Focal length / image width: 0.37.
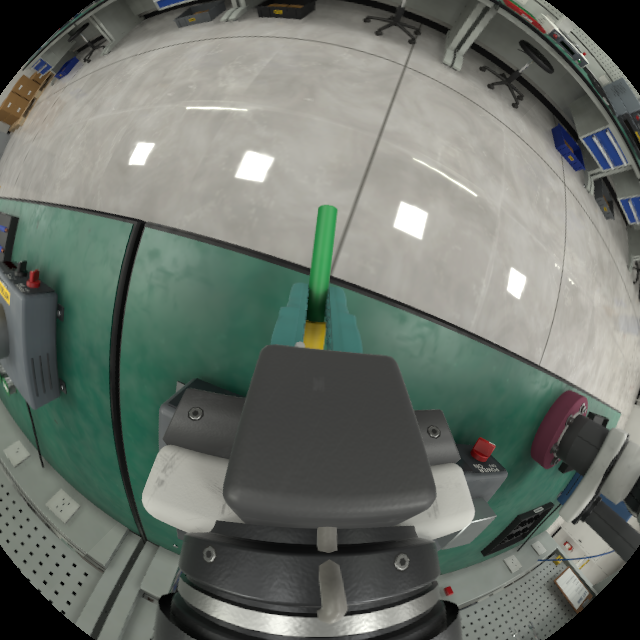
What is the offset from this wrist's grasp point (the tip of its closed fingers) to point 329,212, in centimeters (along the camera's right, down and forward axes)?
(0.8, -5.6, -1.8)

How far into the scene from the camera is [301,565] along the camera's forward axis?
0.02m

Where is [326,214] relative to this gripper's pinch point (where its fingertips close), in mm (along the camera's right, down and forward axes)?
(6, -54, -18)

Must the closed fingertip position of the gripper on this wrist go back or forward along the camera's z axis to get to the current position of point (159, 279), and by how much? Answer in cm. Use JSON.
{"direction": "forward", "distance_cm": 5.3}

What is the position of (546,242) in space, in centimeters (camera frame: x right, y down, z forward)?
(155.2, -53.1, 101.8)

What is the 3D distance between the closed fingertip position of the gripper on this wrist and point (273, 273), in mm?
78

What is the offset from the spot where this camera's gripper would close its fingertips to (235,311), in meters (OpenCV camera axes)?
(-0.084, 0.009, 0.062)

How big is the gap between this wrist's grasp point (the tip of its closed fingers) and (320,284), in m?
0.01

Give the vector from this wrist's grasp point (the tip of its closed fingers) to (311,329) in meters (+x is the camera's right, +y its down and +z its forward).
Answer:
(-0.004, 0.024, -0.009)

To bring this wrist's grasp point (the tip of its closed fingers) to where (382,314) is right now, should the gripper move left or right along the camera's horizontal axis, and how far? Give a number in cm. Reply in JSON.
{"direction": "right", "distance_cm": 6.6}

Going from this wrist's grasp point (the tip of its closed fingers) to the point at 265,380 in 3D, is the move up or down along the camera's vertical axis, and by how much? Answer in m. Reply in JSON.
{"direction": "down", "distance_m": 0.029}

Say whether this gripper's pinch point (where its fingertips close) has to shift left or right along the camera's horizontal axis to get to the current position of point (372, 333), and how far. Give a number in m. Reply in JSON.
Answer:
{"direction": "right", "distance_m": 0.056}

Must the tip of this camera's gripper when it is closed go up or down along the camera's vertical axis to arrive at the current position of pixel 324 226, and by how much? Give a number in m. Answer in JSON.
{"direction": "up", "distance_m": 0.046}

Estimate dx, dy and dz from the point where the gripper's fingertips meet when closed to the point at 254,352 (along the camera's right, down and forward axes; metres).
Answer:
(-0.066, 0.051, 0.068)

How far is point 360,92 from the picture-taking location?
2.817ft

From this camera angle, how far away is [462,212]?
97.9cm

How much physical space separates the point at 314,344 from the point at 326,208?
9.4 centimetres

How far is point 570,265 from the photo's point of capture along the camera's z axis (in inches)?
41.38
